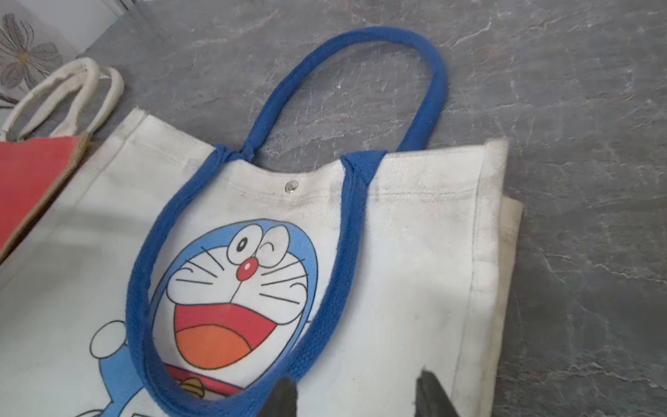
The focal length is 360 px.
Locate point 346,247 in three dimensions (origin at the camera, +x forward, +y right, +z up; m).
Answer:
(0.209, 0.008, -0.020)

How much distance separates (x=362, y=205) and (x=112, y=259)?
0.211 meters

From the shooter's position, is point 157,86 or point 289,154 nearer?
point 289,154

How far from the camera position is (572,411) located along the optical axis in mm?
170

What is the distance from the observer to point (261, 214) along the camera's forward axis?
0.930ft

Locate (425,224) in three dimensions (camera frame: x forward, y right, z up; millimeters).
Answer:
(198, 51, -8)

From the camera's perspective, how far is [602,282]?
0.192 metres

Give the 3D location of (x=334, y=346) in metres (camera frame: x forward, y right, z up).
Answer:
(0.196, 0.001, -0.068)

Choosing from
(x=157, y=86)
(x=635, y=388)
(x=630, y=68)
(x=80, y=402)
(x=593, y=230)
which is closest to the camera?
(x=635, y=388)

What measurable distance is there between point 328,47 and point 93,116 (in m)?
0.325

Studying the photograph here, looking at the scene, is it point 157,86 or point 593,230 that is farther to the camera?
point 157,86

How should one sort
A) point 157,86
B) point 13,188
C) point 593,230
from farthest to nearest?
point 157,86 > point 13,188 > point 593,230

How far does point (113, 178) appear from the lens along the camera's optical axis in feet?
1.094

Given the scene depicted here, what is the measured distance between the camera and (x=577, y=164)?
23.0 centimetres

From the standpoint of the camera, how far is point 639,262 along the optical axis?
190mm

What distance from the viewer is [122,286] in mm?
281

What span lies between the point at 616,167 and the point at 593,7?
6.55 inches

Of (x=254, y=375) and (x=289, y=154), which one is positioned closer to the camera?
(x=254, y=375)

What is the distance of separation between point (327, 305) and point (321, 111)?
199 millimetres

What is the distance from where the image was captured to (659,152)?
0.217m

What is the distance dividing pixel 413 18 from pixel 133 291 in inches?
13.66

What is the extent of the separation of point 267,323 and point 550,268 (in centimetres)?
17.0

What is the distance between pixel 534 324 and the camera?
19.2 centimetres
